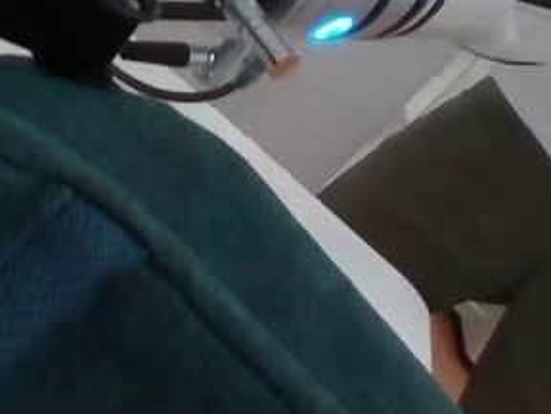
Comparing how far point column 345, row 242 and point column 368, row 236 are from the camera, the nearer is point column 345, row 242.
The distance from the camera to point column 548, row 242 is 1012 mm.
Point column 421, row 198 sits 1083 mm from the camera.
In the real scene, point column 548, row 242 and point column 368, row 236 are separated by 183 mm, point to point.
The camera sees point column 479, row 119 at a depth of 1046 mm.
The actual distance between point column 421, row 198 and point column 519, row 202 is close to 98 mm.
Of point column 257, row 104 and point column 519, row 202, the one in front from the camera's view is point column 519, row 202.
